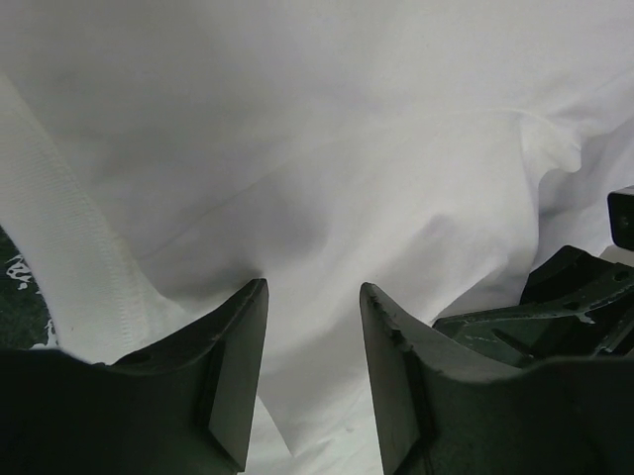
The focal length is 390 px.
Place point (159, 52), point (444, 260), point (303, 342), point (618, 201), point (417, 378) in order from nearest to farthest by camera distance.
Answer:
point (417, 378)
point (159, 52)
point (303, 342)
point (444, 260)
point (618, 201)

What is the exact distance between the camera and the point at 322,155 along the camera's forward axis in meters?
0.14

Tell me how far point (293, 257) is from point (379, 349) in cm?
6.4

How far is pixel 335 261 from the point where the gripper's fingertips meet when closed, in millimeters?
33

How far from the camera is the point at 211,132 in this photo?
115 mm

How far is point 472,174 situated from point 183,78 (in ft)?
0.49

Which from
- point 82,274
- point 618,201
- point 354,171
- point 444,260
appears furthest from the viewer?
point 618,201

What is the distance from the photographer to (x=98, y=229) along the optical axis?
0.12 m

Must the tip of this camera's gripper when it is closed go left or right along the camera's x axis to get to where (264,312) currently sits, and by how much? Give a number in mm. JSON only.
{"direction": "left", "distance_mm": 19}

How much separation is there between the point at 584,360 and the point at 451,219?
7.29 inches

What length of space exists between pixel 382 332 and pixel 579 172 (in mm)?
248

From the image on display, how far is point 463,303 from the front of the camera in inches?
9.95

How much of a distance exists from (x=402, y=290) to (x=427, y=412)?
158 millimetres

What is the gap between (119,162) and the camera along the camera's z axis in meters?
0.11

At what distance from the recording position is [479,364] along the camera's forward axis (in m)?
0.07

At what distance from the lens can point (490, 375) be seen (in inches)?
2.48

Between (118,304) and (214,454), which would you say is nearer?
(214,454)

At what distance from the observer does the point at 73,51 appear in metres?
0.09

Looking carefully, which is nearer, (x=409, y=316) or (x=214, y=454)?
(x=214, y=454)

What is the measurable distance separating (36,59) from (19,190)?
0.04 metres

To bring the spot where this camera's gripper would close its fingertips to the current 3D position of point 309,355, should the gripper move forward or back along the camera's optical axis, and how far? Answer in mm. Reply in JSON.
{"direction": "forward", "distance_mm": 57}

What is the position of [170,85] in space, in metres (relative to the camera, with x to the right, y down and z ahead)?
(-0.040, -0.042, 0.103)

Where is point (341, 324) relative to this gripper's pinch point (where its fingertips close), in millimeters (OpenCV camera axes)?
(14, 25, 58)

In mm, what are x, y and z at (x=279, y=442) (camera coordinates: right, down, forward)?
(-25, 133, 252)

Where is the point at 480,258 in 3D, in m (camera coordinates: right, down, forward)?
(0.101, 0.011, 0.238)

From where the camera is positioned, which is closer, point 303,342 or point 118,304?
point 118,304

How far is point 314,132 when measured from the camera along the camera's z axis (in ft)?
0.45
